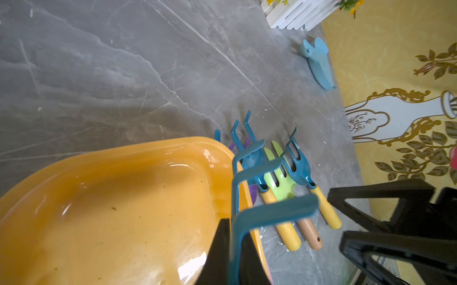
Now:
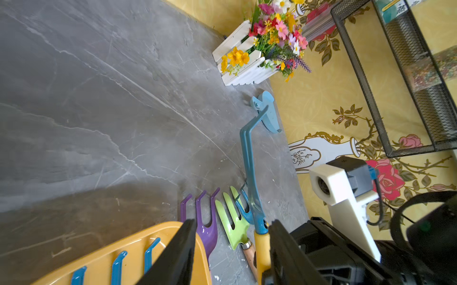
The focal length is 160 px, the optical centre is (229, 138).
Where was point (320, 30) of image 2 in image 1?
out of view
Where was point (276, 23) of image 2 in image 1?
out of view
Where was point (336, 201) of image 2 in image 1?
moved
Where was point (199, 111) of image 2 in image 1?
[241, 52]
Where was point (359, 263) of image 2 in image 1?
moved
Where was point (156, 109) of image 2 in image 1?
[196, 42]
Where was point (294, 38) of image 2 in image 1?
out of view
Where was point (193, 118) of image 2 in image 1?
[235, 58]
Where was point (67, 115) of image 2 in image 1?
[110, 35]
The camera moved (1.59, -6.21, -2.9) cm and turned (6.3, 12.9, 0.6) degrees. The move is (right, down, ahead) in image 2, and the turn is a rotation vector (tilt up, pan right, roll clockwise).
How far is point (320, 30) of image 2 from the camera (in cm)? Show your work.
Same point in image 1: out of view, so can't triangulate
Depth ≈ 58.6 cm
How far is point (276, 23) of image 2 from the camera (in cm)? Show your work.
Same point in image 1: out of view, so can't triangulate
Depth ≈ 31.2 cm
